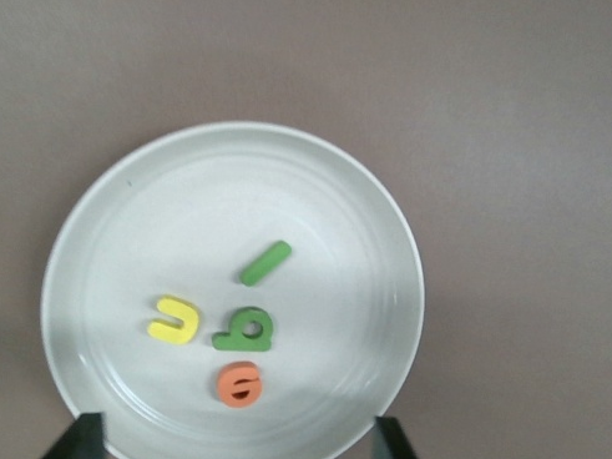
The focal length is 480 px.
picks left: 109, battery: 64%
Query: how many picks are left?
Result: 109 picks
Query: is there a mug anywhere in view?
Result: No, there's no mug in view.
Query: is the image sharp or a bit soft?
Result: It's a bit soft, with slightly blurry edges.
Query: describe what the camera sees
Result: A pale round plate on a brownish surface holds four small colored letter-like pieces, two green, one yellow and one orange, with dark gripper tips at the bottom edge.
Query: What depth does the camera see the beige plate at pixel column 109, row 215 at?
Result: 0.237 m.
